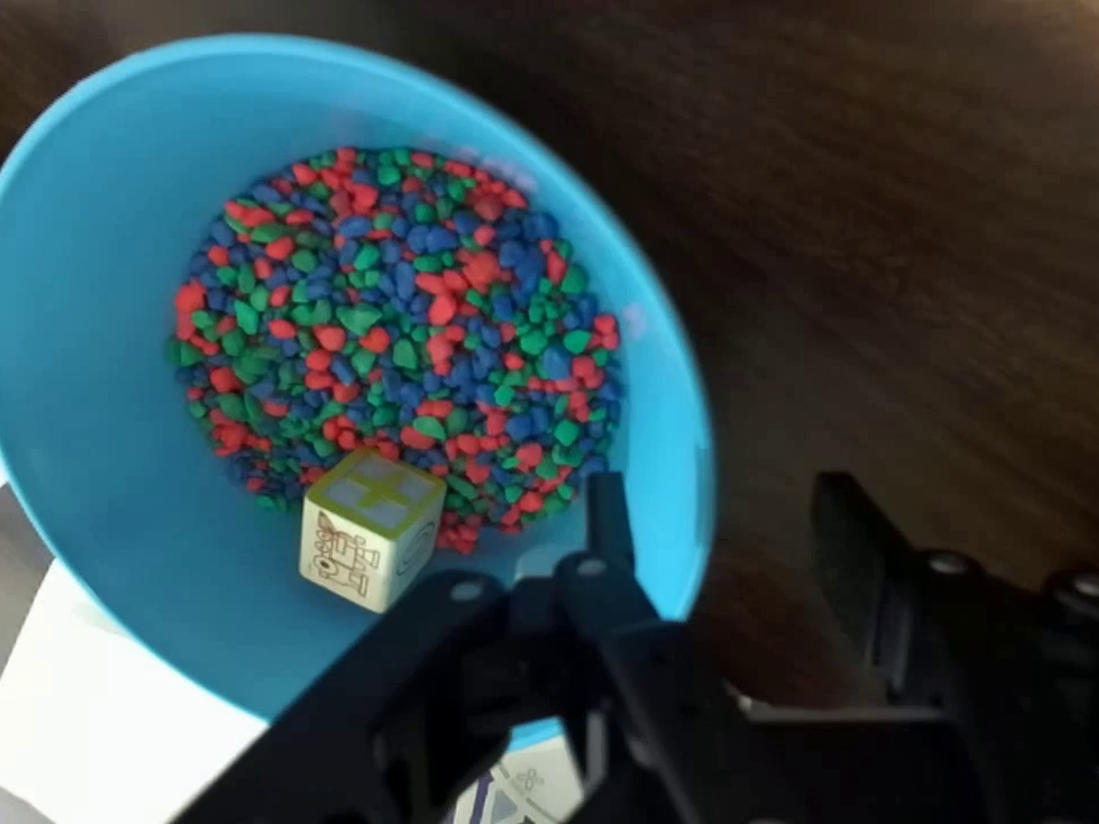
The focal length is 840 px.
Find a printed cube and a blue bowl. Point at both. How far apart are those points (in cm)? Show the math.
Printed cube: at (369, 529), depth ≈ 22.0 cm
Blue bowl: at (85, 286), depth ≈ 21.0 cm
Difference in the image plane ≈ 9.2 cm
Depth difference = 22.0 − 21.0 = 1.0 cm
Straight-line distance = √(difference in the image plane² + depth difference²) = √(9.2² + 1.0²) = 9.3 cm
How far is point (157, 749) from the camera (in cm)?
33.7
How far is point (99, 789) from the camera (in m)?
0.35
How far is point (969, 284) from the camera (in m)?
0.20
